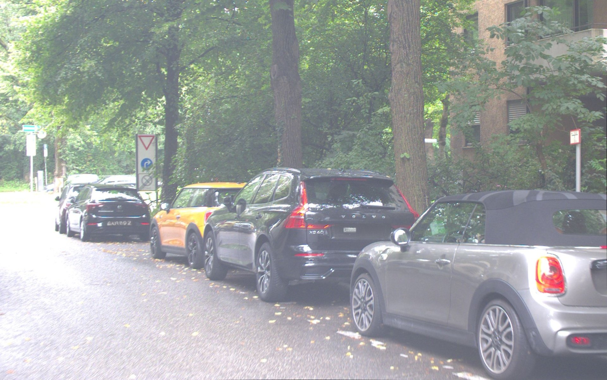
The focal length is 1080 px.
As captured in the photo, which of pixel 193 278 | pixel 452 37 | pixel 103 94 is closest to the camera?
pixel 193 278

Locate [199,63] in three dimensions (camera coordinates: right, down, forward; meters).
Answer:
(-2.93, -3.48, 31.05)

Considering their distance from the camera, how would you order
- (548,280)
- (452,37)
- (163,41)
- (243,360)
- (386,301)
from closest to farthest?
(548,280) < (243,360) < (386,301) < (452,37) < (163,41)

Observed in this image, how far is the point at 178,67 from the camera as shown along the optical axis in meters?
34.8

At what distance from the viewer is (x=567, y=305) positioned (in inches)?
304

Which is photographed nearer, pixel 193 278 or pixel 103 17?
pixel 193 278

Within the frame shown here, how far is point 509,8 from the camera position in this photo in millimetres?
31171

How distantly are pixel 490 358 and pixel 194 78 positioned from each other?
2507 centimetres

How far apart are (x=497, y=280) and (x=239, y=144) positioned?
2067 cm

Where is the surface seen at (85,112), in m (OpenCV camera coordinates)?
(-6.75, -2.29, 33.83)

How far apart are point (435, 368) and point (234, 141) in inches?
795

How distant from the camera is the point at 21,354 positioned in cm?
919

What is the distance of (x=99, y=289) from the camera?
1433 cm

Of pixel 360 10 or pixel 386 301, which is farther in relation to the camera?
pixel 360 10

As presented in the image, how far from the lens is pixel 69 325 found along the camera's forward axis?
10.9 m

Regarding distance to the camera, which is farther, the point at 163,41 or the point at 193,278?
the point at 163,41

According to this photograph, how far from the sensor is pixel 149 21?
34.4 meters

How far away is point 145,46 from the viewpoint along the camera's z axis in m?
32.7

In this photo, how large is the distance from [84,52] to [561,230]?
1132 inches

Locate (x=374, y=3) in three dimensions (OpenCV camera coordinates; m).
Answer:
(1.94, -4.84, 28.88)

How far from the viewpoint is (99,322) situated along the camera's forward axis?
11.2 metres

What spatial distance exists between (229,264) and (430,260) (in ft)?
22.2

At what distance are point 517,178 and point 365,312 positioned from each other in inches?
359
